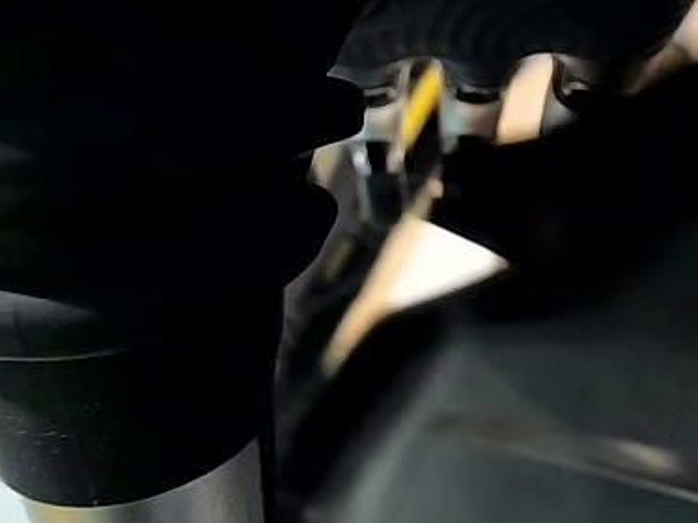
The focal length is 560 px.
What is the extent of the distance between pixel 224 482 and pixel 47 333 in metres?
0.035

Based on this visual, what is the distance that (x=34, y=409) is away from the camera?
0.225ft

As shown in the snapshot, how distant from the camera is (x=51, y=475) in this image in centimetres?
7.3

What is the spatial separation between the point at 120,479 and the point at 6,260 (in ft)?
0.107

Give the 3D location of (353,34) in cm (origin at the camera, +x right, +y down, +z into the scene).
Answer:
(0.1, -3.1, 7.8)

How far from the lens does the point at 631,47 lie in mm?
90

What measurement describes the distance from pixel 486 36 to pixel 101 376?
7.1 centimetres

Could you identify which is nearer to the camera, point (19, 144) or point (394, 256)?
point (19, 144)

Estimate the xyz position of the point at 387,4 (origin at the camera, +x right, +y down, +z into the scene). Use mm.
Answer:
(5, -30, 66)

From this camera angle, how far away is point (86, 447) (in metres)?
0.071

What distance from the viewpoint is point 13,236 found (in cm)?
5.5

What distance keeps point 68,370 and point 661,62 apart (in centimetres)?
15.2

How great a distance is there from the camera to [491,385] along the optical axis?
141 millimetres

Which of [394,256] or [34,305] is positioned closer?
[34,305]

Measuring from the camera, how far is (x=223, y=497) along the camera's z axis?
0.081 m

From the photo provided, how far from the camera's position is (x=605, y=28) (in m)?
0.084

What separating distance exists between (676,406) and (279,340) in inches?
3.82

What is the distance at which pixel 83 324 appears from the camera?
0.196ft

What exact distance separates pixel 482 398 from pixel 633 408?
0.036m

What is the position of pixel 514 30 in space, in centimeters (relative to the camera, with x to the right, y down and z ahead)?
(2.5, -3.4, 8.4)
